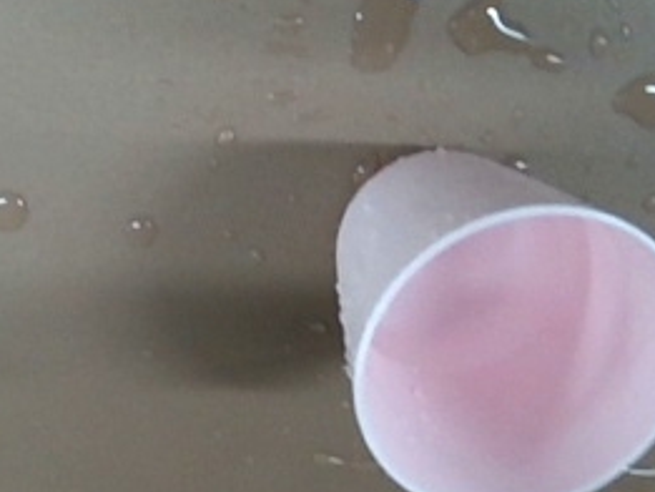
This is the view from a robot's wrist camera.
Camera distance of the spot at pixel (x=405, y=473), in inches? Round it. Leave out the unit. 9
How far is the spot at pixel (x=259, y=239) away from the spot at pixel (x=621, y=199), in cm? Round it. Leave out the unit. 11
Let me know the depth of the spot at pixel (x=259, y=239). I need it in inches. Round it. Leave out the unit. 11
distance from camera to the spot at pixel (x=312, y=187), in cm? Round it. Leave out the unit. 28
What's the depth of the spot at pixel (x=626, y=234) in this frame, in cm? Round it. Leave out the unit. 21
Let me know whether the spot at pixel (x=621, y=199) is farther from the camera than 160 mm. yes
